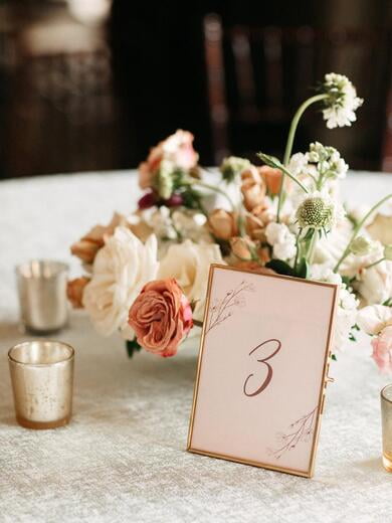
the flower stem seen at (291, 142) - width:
0.2 inches
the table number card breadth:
4.0 inches
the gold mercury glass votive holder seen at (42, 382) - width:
2.0 inches
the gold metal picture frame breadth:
4.1 inches
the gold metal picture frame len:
5.9 inches
